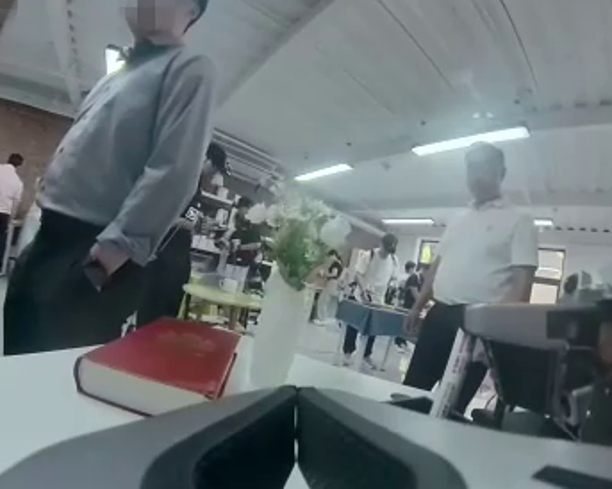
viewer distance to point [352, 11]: 163 cm
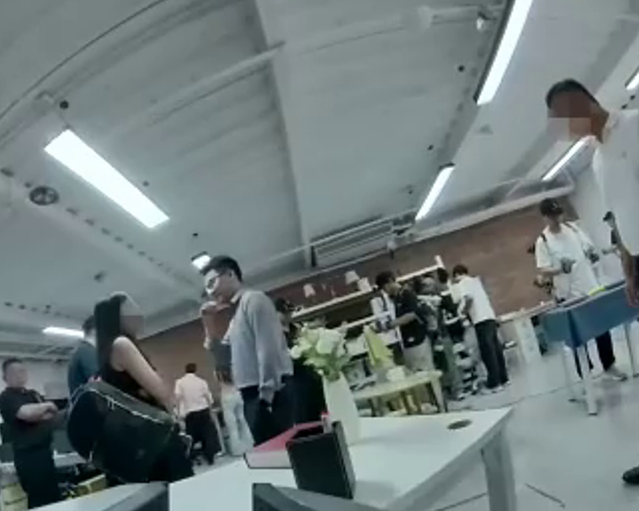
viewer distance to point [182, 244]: 341 cm
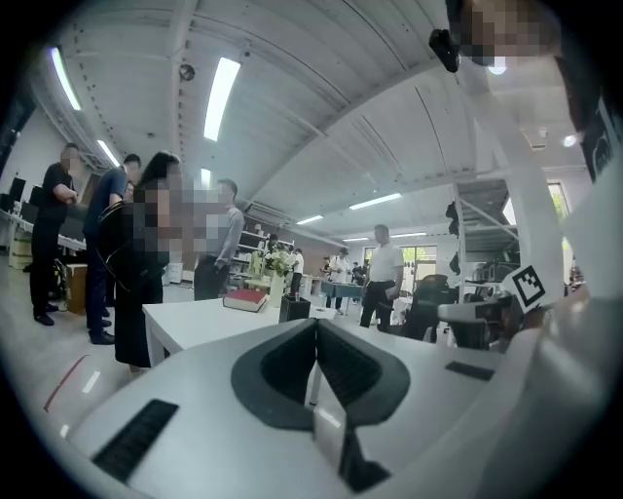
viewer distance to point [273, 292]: 79 cm
